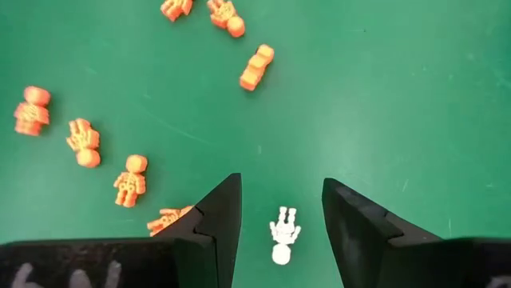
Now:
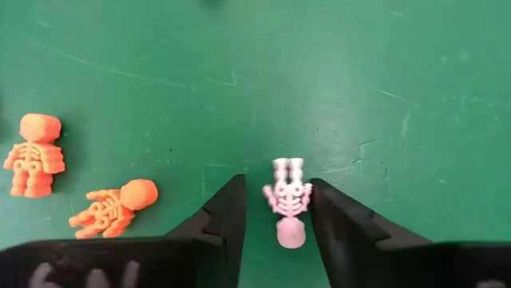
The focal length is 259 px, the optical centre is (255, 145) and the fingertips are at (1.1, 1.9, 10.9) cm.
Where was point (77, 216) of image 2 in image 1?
[152, 222]
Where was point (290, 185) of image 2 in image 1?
[286, 224]
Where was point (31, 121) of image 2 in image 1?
[134, 161]
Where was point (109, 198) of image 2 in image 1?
[173, 214]
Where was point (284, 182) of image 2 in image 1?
[283, 222]
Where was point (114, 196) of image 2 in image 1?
[176, 214]
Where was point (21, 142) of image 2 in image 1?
[125, 171]
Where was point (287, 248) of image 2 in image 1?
[278, 264]
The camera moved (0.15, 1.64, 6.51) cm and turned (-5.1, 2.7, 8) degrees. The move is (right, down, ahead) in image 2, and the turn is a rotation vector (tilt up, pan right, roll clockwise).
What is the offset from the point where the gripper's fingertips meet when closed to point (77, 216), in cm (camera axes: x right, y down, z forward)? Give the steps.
In image 1: (152, 222)
Lens distortion: small
Without the rotation = (152, 222) rotated by (5.1, -2.7, -8) degrees = (151, 213)
Shift in x = 151 - 77 = 74 px
Pixels from centre = 151 - 255 = -104 px
Depth = (focal length × move right - pixels from centre × move ahead) / shift = (259 × 0.15 - (-104) × 6.51) / 74 = (38.85 - (-677.04)) / 74 = 715.89 / 74 = 9.7 cm
Right of the camera ≈ -6.8 cm
Down from the camera ≈ 2.7 cm
Offset = (right, down, depth) - fingertips = (-6.8, 2.7, 9.7) - (1.1, 1.9, 10.9) = (-7.9, 0.8, -1.2) cm
Between the fingers? no
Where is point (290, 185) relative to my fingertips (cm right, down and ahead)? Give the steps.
In image 1: (286, 224)
Lens distortion: small
Without the rotation = (286, 224) rotated by (5.1, -2.7, -8) degrees = (282, 195)
Shift in y = 195 - 185 = 10 px
Pixels from centre = 195 - 145 = 50 px
Depth = (focal length × move down - pixels from centre × move ahead) / shift = (259 × 1.64 - 50 × 6.51) / 10 = (424.76 - 325.5) / 10 = 99.26 / 10 = 9.9 cm
Right of the camera = (x - centre x) × depth / focal length = (290 - 255) × 9.9 / 259 = 1.3 cm
Down from the camera = (y - centre y) × depth / focal length = (185 - 145) × 9.9 / 259 = 1.5 cm
Offset = (right, down, depth) - fingertips = (1.3, 1.5, 9.9) - (1.1, 1.9, 10.9) = (0.2, -0.4, -1.0) cm
Between the fingers? yes
